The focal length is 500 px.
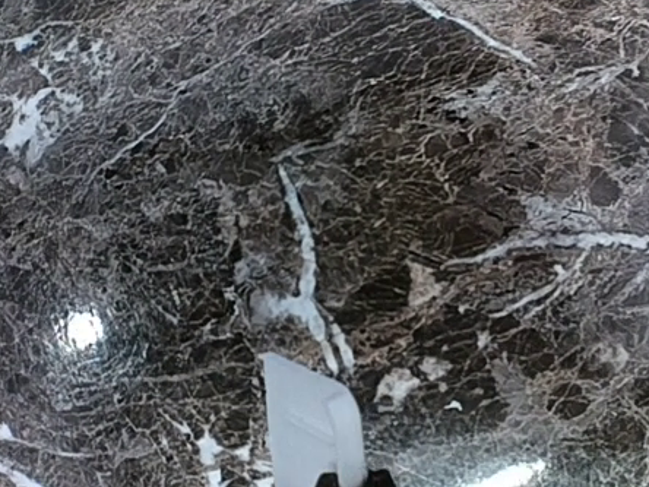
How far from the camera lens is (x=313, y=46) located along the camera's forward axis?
0.553ft

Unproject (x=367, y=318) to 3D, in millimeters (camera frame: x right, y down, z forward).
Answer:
(14, 25, 164)

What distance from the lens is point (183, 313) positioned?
0.159 m

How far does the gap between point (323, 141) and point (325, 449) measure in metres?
0.106

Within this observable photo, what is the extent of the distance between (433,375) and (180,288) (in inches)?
3.52

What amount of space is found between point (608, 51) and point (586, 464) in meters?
0.173

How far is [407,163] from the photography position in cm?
16.9

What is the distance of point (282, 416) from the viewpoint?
0.106 meters

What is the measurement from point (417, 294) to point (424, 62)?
0.274 ft

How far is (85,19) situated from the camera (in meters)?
0.161

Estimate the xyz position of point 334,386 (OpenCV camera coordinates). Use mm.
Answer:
(2, 27, 92)

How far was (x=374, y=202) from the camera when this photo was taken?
0.167 m

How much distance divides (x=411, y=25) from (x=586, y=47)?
0.079 m

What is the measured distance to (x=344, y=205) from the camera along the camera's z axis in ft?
0.545

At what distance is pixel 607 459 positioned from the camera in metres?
0.170

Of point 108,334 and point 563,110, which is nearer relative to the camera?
point 108,334

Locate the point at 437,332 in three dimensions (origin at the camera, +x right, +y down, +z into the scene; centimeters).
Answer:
(3.8, 3.0, 16.6)

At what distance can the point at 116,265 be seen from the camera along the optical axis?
0.158 m

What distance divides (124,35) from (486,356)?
0.568 feet
